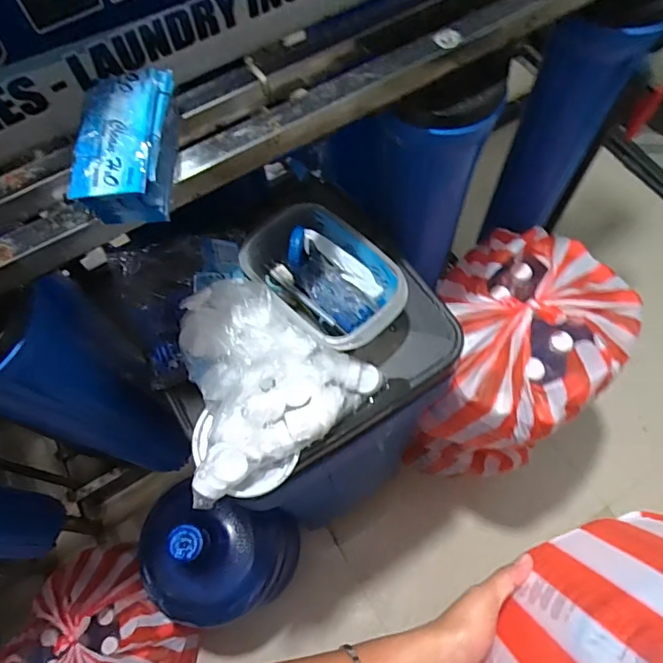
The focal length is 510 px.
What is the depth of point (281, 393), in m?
0.483
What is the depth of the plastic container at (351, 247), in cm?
56.1
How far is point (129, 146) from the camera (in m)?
0.346
